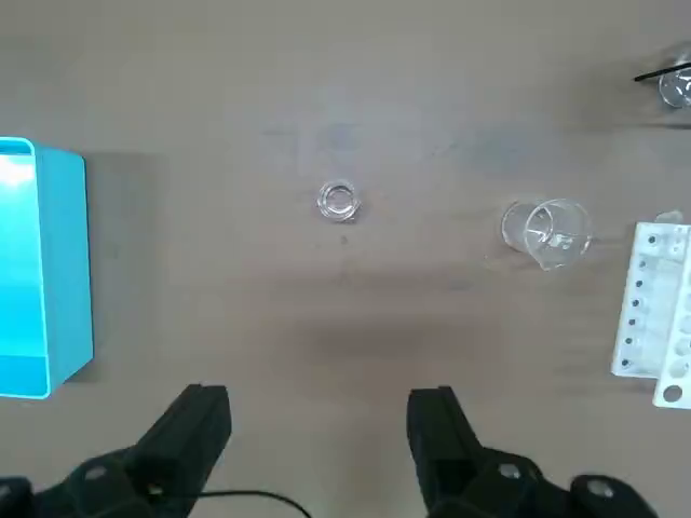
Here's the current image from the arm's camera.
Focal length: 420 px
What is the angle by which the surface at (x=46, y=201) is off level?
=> 82°
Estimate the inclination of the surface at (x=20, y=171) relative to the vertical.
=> 89°
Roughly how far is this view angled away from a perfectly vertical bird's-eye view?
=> 9°
